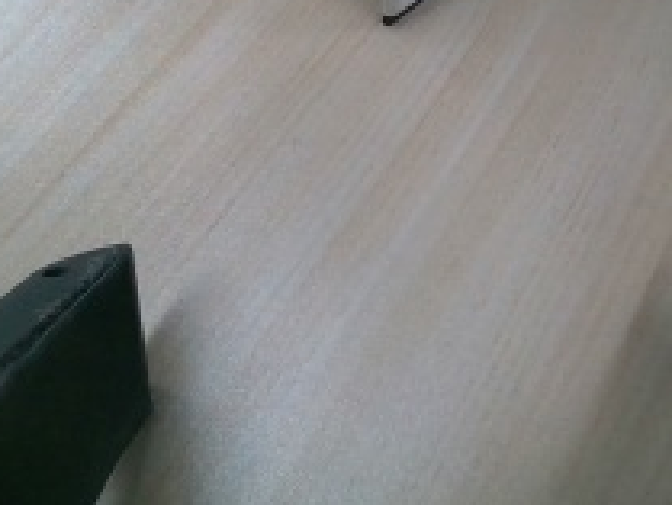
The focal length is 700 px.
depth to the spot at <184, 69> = 5 inches
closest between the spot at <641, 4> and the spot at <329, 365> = the spot at <329, 365>
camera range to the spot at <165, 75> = 5 inches
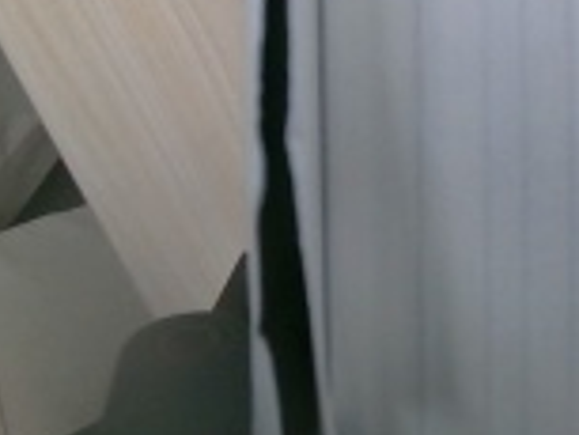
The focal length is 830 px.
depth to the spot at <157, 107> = 11 inches
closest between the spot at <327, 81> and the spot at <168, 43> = the spot at <327, 81>
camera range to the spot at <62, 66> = 11 inches
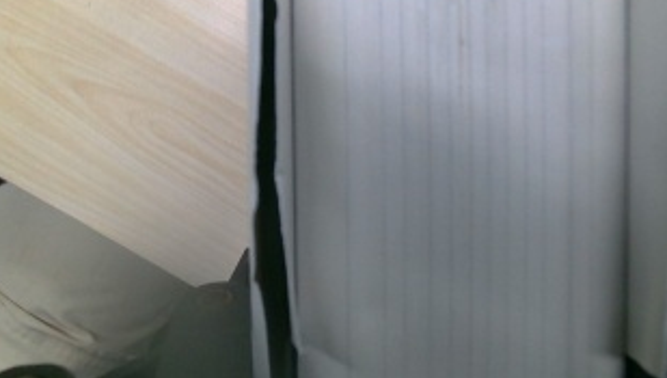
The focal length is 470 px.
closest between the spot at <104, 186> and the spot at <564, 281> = the spot at <564, 281>
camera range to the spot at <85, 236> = 15 inches
